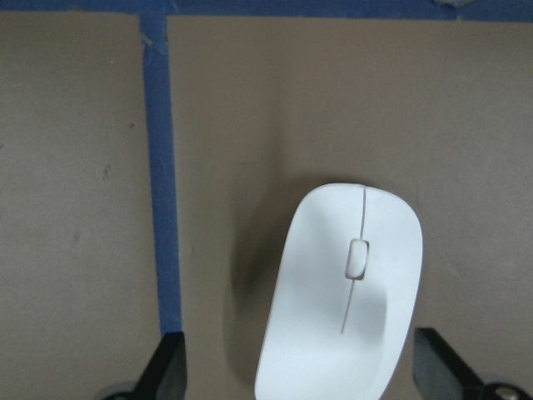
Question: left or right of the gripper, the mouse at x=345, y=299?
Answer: right

